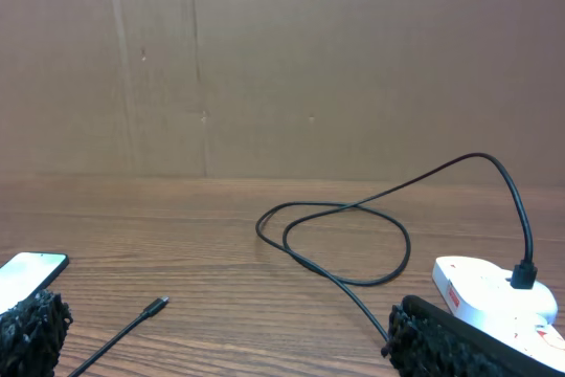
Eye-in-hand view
end effector advance needed to reach the phone near (32, 268) (cm): 26.0
the phone near (32, 268) offset left or right of the fingertips (cm; use signs: + is right): -24.7
